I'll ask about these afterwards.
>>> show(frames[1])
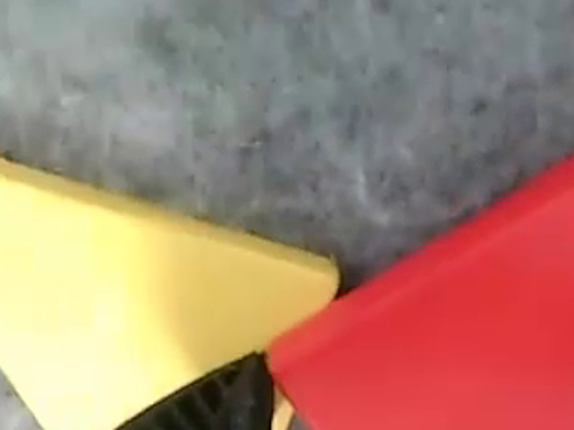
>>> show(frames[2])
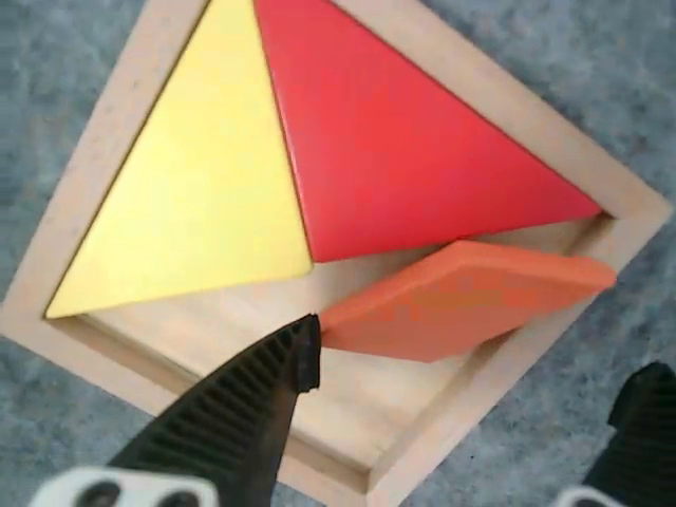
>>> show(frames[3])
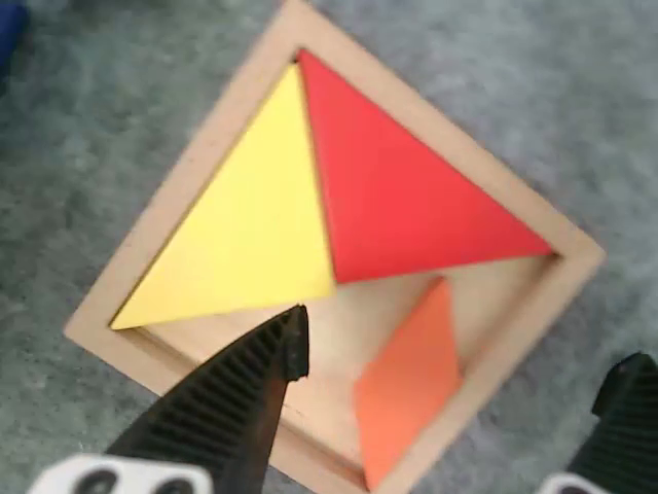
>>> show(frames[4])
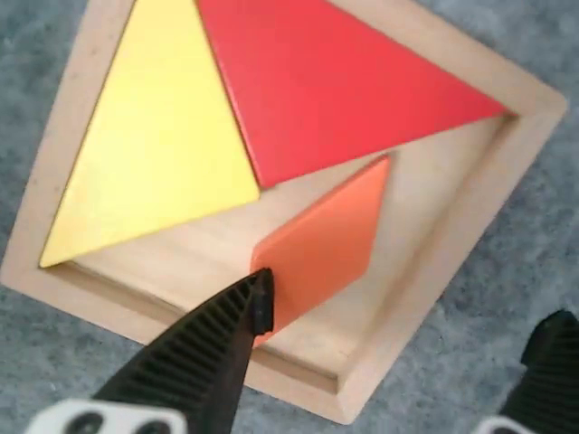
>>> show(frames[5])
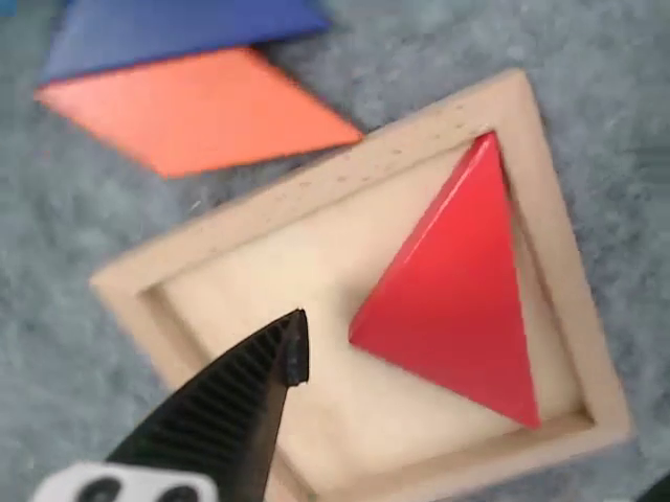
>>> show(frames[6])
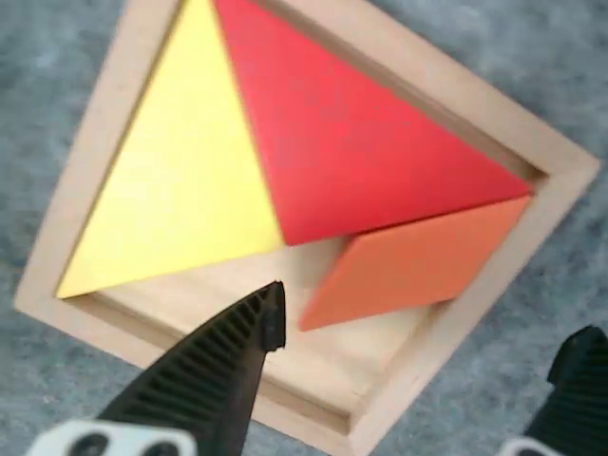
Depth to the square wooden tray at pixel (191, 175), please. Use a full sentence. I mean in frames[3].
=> The square wooden tray at pixel (191, 175) lies at roughly 139 millimetres from the camera.
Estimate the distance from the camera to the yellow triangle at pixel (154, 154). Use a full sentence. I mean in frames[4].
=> Relative to the camera, the yellow triangle at pixel (154, 154) sits at a depth of 116 millimetres.
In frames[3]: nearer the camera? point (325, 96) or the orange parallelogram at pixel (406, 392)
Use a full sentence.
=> Of the orange parallelogram at pixel (406, 392) and point (325, 96), the one nearer the lens is point (325, 96).
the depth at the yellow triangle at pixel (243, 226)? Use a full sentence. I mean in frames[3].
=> Along the camera's viewing axis, the yellow triangle at pixel (243, 226) is 144 millimetres out.
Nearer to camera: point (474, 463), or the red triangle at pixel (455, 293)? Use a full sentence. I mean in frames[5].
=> Weighing point (474, 463) against the red triangle at pixel (455, 293) for camera distance, the nearer is the red triangle at pixel (455, 293).
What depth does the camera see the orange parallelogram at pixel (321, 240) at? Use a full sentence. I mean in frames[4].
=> The camera's distance to the orange parallelogram at pixel (321, 240) comes out to 125 millimetres.
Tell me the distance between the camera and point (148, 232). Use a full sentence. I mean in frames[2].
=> From the lens, point (148, 232) is about 116 millimetres away.
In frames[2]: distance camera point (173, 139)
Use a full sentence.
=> The camera is separated from point (173, 139) by 108 millimetres.
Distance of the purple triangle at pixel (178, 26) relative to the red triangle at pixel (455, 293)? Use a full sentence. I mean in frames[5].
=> The distance from the red triangle at pixel (455, 293) to the purple triangle at pixel (178, 26) is 96 millimetres.
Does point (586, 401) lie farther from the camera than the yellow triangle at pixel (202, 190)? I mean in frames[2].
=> yes
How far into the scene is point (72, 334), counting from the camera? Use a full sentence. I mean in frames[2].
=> From where the picture was taken, point (72, 334) is about 126 millimetres away.
